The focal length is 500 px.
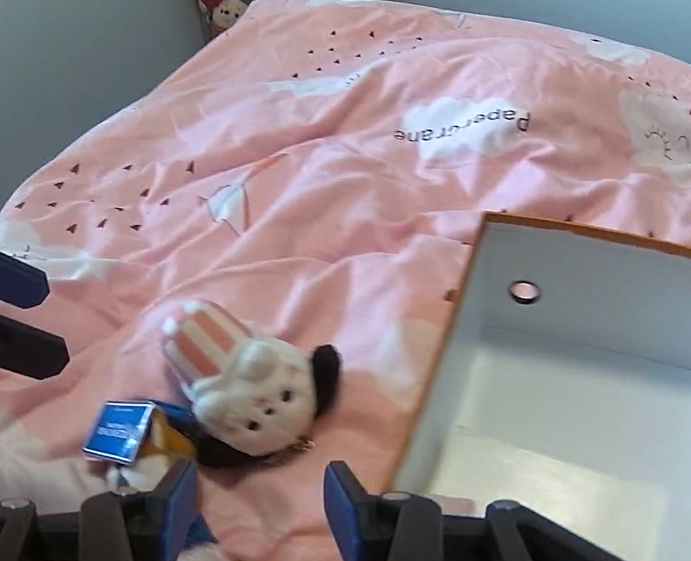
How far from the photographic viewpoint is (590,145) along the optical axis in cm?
55.8

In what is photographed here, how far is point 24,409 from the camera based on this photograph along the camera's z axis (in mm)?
287

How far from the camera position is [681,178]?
22.64 inches

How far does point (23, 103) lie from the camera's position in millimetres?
1288

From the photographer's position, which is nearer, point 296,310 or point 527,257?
point 527,257

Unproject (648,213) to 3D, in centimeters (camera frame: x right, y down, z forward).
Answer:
(32.5, -8.1, 46.7)

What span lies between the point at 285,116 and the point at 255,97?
0.101 meters

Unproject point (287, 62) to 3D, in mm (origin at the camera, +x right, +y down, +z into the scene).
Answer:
(-92, -402, 865)

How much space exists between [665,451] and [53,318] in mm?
478

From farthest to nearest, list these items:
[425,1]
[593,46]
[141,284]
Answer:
[425,1], [593,46], [141,284]

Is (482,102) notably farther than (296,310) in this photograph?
Yes

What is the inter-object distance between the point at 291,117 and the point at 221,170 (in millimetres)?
123

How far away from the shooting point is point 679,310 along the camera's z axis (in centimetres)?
30.7

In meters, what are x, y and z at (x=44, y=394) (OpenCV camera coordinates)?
(-0.210, 0.077, 0.304)

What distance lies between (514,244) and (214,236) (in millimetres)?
278

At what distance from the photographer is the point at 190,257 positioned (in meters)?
0.454

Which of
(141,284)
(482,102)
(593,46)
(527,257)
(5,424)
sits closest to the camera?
(5,424)

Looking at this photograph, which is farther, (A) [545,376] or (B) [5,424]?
(A) [545,376]

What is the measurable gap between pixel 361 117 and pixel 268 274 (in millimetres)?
321

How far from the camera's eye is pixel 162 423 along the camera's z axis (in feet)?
0.880

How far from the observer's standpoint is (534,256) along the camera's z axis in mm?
338

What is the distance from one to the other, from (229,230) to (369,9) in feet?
2.363

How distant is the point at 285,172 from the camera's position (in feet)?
1.805
